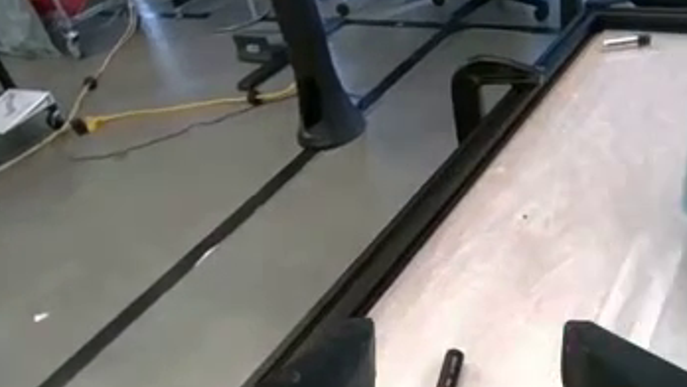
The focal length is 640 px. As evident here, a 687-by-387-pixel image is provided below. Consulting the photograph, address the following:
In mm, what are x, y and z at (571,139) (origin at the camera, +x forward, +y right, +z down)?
(496, 180, -43)

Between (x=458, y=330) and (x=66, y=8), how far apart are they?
397.0cm

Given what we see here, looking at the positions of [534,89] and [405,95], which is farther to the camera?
[405,95]

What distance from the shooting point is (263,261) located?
6.299 ft

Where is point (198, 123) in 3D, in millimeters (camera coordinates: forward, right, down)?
(2868, -624, -299)

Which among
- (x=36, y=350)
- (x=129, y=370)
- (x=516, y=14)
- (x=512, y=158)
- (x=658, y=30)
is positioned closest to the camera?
(x=512, y=158)

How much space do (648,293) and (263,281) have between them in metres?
1.561

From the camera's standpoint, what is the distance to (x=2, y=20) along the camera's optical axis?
3.666 metres

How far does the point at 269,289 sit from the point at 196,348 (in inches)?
10.12

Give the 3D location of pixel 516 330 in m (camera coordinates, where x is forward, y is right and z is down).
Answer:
(0.353, 0.098, 0.078)

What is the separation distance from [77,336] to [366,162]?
3.474ft

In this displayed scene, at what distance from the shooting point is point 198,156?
102.17 inches

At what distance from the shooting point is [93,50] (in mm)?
3904

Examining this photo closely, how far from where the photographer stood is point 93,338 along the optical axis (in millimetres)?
1823

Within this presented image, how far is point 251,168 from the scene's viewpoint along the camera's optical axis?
2417mm

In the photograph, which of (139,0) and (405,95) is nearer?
(405,95)

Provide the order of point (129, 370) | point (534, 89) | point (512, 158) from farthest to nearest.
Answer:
point (129, 370) > point (534, 89) > point (512, 158)

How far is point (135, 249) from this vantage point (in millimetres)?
2150

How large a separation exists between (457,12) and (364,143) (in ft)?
3.890

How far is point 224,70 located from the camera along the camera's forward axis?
3.319m

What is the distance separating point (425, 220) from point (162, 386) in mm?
1344

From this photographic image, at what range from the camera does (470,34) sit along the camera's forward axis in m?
2.967
